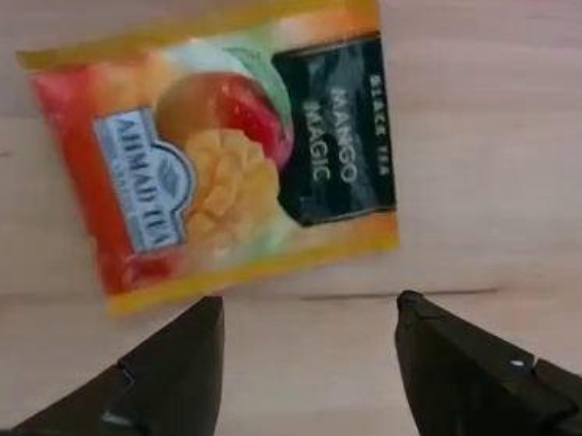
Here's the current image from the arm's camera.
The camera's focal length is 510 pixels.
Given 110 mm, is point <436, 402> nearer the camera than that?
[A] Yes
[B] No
A
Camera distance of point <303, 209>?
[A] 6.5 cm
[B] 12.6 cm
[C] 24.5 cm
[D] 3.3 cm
B
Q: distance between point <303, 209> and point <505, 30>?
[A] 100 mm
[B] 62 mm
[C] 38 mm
B
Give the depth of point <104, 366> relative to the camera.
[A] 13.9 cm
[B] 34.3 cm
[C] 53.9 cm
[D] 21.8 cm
A
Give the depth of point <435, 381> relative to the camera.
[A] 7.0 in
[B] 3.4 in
B
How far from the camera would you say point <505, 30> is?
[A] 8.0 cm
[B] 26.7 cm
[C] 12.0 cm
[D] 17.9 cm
C
